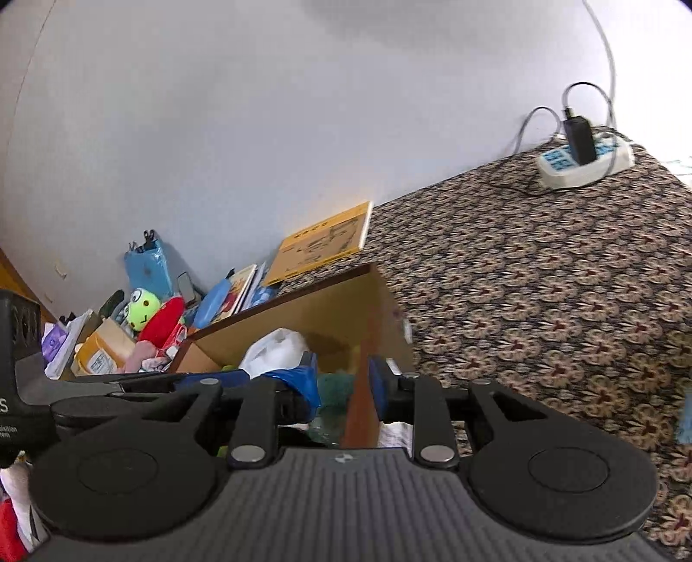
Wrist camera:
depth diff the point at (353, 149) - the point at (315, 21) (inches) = 6.9
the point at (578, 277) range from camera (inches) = 11.6
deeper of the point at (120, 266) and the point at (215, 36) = point at (120, 266)
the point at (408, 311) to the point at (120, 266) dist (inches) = 47.2
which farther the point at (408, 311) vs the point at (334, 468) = point at (408, 311)
